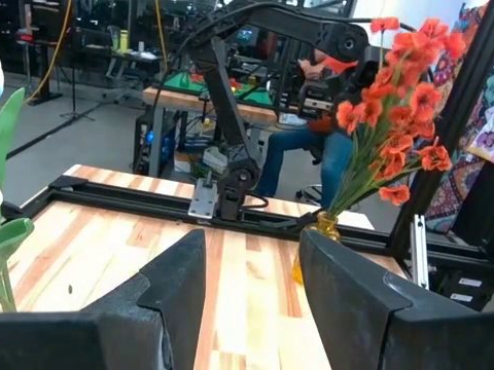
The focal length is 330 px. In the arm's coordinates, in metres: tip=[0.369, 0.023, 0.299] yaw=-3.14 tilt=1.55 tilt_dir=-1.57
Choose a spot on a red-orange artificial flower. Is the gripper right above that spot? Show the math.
Red-orange artificial flower: pixel (396, 194)
Spot straight below the gripper: below the image
Offset right in the image ≈ 0.233 m
Offset up in the image ≈ 0.309 m
Image right, in the arm's axes = (cos(yaw), sin(yaw)) = (cos(-3.14), sin(-3.14)) = (-1.000, -0.002)
Image up, in the arm's axes = (-sin(yaw), cos(yaw)) = (0.002, -1.000)
Move = offset right × image right + offset up × image up = 0.233 × (-1.000, -0.002) + 0.309 × (0.002, -1.000) = (-0.232, -0.309) m
Target = tip + move = (0.369, 0.023) + (-0.232, -0.309) = (0.137, -0.286) m
Length of the move = √((-0.232)² + (-0.309)²) = 0.386 m
Lined up (within 0.02 m)? 0.386 ≥ 0.02, so no
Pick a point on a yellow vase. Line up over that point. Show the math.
Yellow vase: pixel (329, 221)
Spot straight below the gripper: below the image
Offset right in the image ≈ 0.186 m
Offset up in the image ≈ 0.374 m
Image right, in the arm's axes = (cos(yaw), sin(yaw)) = (cos(-3.14), sin(-3.14)) = (-1.000, -0.002)
Image up, in the arm's axes = (-sin(yaw), cos(yaw)) = (0.002, -1.000)
Move = offset right × image right + offset up × image up = 0.186 × (-1.000, -0.002) + 0.374 × (0.002, -1.000) = (-0.185, -0.374) m
Target = tip + move = (0.369, 0.023) + (-0.185, -0.374) = (0.184, -0.351) m
Length of the move = √((-0.185)² + (-0.374)²) = 0.417 m
Already lined up (within 0.02 m)? 0.417 ≥ 0.02, so no
